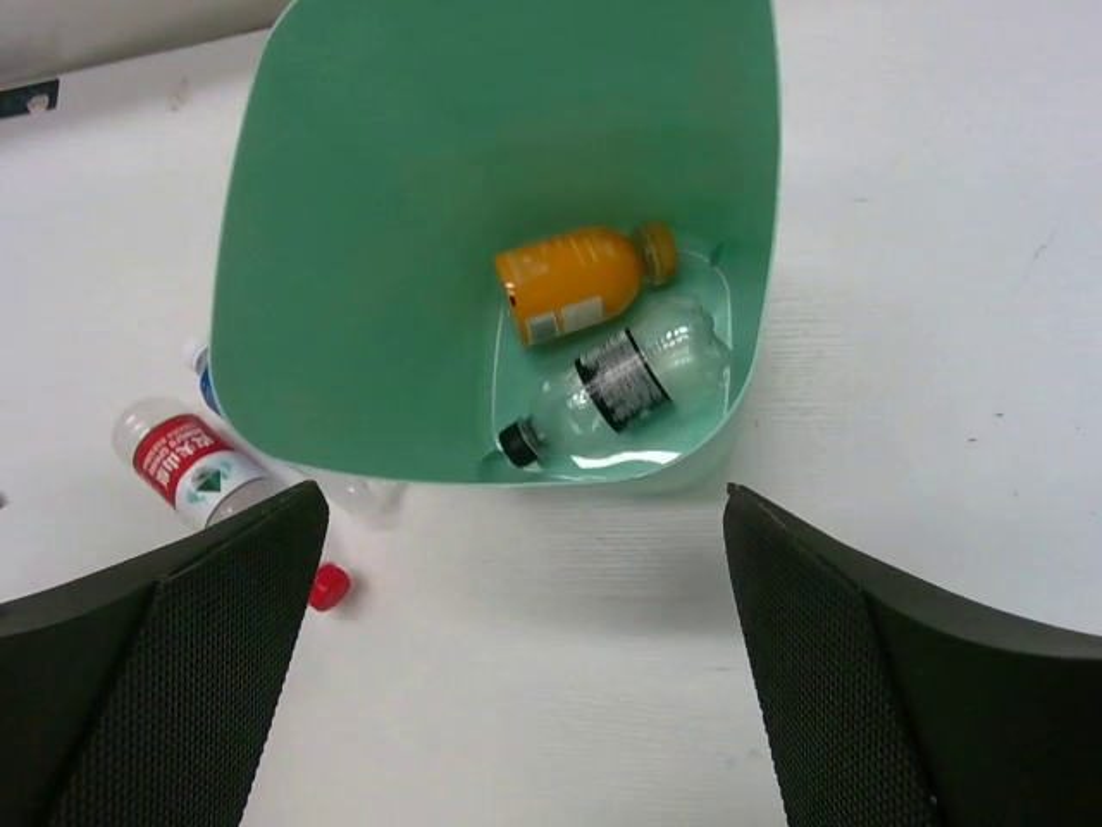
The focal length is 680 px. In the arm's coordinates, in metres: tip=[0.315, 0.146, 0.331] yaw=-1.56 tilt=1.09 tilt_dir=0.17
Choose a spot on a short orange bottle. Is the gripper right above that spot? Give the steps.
Short orange bottle: at (575, 279)
Spot straight below the gripper: (678, 531)
Error right in the image ≈ -0.054 m
Error up in the image ≈ 0.156 m
Image right, in the arm's axes = (cos(yaw), sin(yaw)) = (cos(-1.56), sin(-1.56)) = (0.011, -1.000)
Image up, in the arm's axes = (-sin(yaw), cos(yaw)) = (1.000, 0.011)
Move = error right × image right + error up × image up = -0.054 × (0.011, -1.000) + 0.156 × (1.000, 0.011) = (0.155, 0.056) m
Goal = tip + move = (0.315, 0.146) + (0.155, 0.056) = (0.470, 0.202) m
Length of the move = √(0.155² + 0.056²) = 0.165 m
Lined up (within 0.02 m)? 0.165 ≥ 0.02, so no
